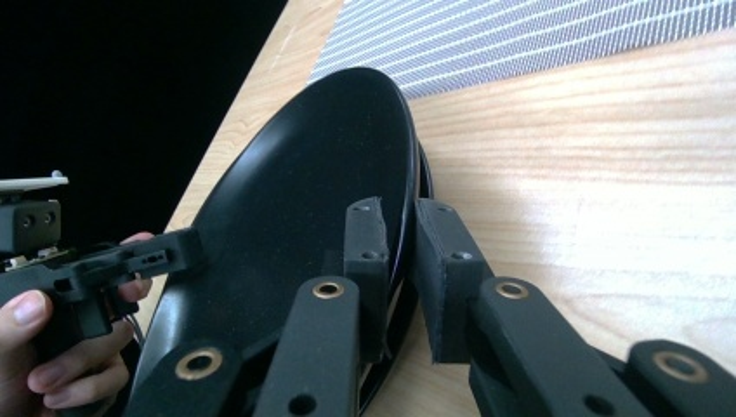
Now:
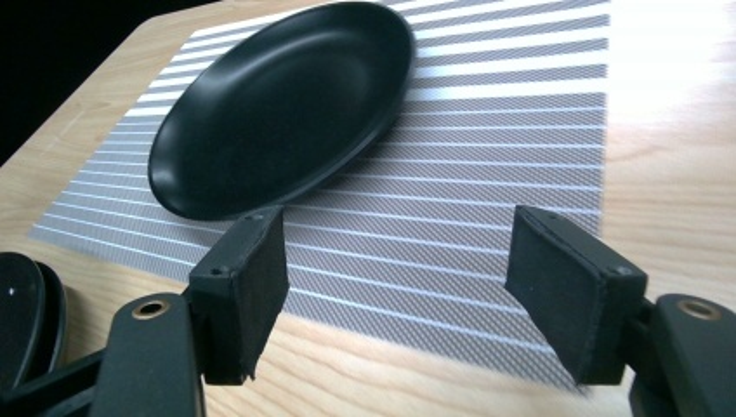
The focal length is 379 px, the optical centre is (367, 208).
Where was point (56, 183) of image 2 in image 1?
[296, 80]
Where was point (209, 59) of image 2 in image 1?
out of view
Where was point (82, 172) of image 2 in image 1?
[321, 61]
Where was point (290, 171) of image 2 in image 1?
out of view
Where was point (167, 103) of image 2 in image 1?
out of view
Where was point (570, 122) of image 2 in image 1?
out of view
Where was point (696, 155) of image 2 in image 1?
out of view
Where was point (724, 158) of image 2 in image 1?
out of view
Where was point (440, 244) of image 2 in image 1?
out of view
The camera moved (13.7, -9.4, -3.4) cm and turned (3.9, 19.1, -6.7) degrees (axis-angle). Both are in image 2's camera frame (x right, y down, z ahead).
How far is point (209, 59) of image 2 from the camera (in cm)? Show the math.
Match in image 1: out of view, so can't triangulate
Estimated depth ≈ 41.2 cm
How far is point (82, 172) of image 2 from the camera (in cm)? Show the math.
Match in image 1: (321, 61)
Lens distortion: small
With the camera's turn undone = (321, 61) rotated by (-3.9, -19.1, 6.7) degrees = (204, 66)
Parallax in x = 204 − 82 = 122 px
Pixels from centre = 204 − 367 = -163 px
Depth = (focal length × move right − pixels from centre × move ahead) / parallax = (379 × 13.7 − (-163) × (-3.4)) / 122 = (5192.3 − 554.2) / 122 = 4638.1 / 122 = 38.0 cm
